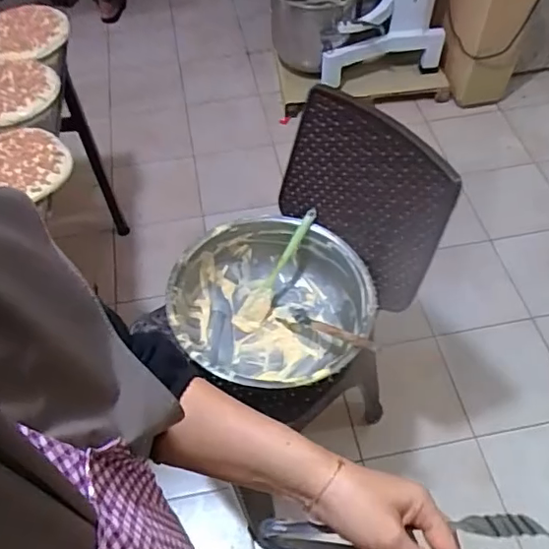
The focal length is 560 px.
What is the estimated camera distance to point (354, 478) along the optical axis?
1.329 ft

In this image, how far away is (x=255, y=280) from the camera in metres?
1.241

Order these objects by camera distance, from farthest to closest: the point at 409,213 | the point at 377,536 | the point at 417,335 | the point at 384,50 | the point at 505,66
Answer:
1. the point at 384,50
2. the point at 505,66
3. the point at 417,335
4. the point at 409,213
5. the point at 377,536

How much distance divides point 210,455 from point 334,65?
7.265ft

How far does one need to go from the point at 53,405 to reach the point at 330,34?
2.265 metres

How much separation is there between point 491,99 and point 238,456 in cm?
220.1

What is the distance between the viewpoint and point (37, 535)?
0.681 feet

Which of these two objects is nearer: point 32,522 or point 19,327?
point 32,522

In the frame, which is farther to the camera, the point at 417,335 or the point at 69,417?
the point at 417,335

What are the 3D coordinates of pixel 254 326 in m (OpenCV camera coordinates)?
(-0.042, 0.109, 1.171)

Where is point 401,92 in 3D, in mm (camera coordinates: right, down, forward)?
(547, -779, 2389)

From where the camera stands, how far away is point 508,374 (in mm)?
1585

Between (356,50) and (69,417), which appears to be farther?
(356,50)

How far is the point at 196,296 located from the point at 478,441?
84.3cm

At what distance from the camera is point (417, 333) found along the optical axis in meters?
1.687

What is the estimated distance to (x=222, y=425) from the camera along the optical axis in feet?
1.392

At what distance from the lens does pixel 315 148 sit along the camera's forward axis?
3.575 feet

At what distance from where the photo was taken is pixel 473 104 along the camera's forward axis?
2.271 m

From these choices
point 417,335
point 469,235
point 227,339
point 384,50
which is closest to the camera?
point 227,339

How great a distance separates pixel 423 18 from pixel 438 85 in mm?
280

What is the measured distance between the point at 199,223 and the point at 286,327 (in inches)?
38.21

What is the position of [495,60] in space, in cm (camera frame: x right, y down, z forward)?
(83.0, -80.4, 209.1)

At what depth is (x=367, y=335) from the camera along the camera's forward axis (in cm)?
100.6
